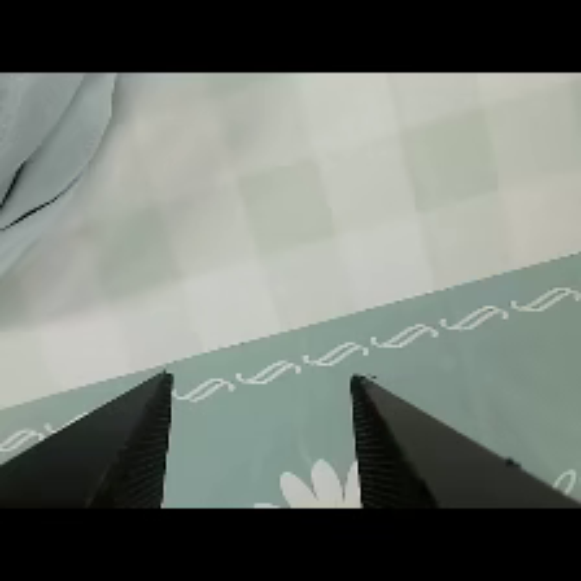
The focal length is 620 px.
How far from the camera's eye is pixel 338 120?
11.20 inches

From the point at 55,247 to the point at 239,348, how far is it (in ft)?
0.335

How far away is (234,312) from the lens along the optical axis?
305mm

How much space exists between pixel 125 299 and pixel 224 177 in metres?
0.077

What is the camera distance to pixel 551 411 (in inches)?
12.24

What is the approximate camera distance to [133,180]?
0.294m

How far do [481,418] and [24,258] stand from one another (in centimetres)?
24.0

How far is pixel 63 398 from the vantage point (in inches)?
12.55

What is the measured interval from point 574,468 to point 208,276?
0.209 meters

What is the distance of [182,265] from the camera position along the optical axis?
11.87 inches

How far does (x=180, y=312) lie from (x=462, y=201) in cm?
14.5

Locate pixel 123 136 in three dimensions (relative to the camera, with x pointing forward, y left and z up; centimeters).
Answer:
(29.0, 6.9, 7.7)

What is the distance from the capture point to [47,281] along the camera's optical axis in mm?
306

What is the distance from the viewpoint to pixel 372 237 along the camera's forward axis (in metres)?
0.295

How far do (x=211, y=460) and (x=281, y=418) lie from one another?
0.043 m

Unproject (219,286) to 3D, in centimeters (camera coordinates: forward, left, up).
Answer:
(30.3, 2.5, 0.7)

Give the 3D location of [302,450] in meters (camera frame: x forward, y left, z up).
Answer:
(0.320, -0.016, -0.077)

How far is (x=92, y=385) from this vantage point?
31.6cm
